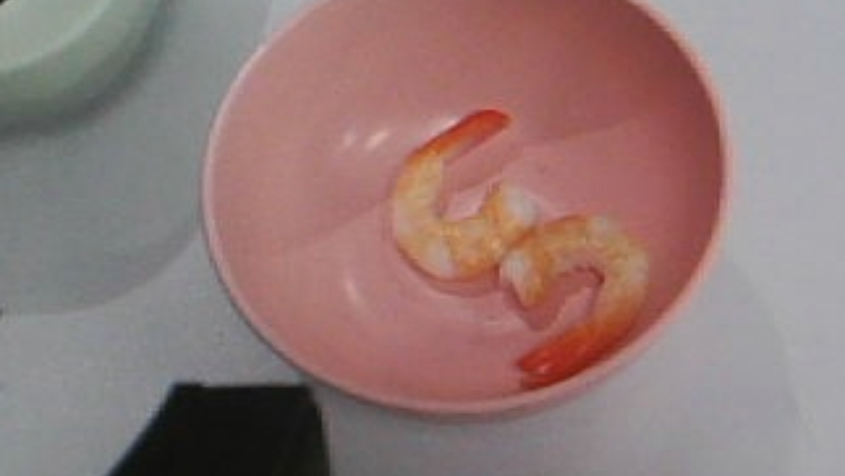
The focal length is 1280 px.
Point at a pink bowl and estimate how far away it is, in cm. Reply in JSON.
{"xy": [430, 40], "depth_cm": 37.5}
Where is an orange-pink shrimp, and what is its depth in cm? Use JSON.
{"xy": [446, 247], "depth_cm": 37.0}
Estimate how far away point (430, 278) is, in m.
0.370
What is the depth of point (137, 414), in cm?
35.8
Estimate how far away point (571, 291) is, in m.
0.365
